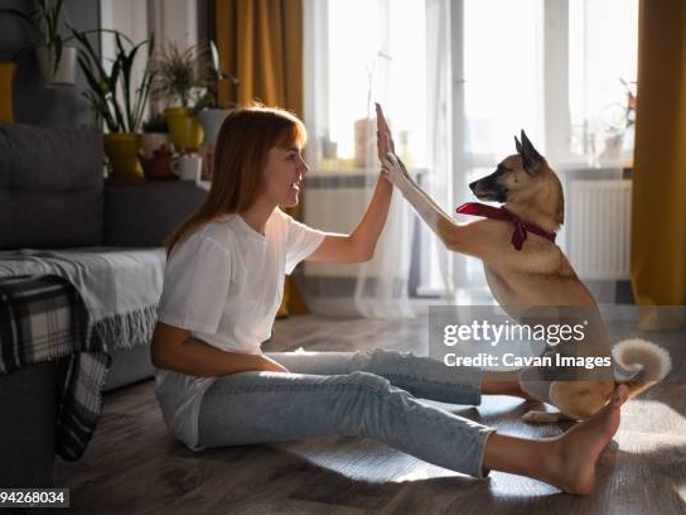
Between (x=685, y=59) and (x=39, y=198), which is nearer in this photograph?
(x=39, y=198)

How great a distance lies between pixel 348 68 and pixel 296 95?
0.32 m

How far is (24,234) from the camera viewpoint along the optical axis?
7.64 feet

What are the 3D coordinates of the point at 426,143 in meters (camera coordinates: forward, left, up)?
(3.72, -0.45, 0.61)

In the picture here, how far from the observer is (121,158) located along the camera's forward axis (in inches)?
120

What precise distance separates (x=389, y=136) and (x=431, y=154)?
192cm

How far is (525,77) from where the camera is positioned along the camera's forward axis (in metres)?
3.54

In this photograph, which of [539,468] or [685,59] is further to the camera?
[685,59]

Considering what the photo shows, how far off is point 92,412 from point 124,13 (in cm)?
296

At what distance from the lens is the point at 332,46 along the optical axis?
3.92m

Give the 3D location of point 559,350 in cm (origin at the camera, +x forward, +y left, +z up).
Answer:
(163, -51, -22)

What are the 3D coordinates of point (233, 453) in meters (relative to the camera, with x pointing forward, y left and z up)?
(1.51, 0.23, -0.42)

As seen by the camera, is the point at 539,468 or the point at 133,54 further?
the point at 133,54

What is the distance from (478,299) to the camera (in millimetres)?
3670

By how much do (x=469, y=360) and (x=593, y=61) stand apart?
1855 millimetres

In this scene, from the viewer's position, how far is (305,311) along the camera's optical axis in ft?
13.1

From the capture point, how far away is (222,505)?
4.11 ft

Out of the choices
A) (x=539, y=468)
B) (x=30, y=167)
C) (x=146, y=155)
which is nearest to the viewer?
(x=539, y=468)

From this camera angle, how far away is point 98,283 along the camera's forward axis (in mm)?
2033

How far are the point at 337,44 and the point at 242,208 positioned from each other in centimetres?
263

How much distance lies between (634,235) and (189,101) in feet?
7.69

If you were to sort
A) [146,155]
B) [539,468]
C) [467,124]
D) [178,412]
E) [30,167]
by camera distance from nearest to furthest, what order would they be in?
[539,468] → [178,412] → [30,167] → [146,155] → [467,124]

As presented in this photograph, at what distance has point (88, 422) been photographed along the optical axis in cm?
130
